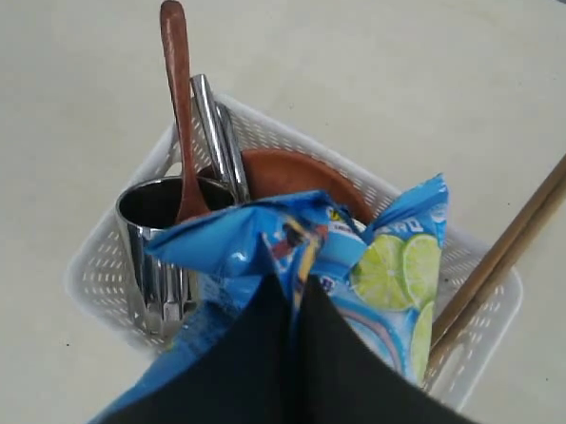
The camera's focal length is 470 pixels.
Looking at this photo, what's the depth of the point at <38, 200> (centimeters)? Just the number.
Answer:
37.4
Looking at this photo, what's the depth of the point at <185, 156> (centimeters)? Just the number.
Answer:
27.6
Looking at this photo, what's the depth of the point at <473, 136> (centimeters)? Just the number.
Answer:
34.3
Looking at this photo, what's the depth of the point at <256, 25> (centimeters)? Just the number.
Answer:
37.6
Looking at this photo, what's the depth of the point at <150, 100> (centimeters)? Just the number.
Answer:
37.7
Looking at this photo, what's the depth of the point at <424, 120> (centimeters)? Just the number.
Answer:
34.9
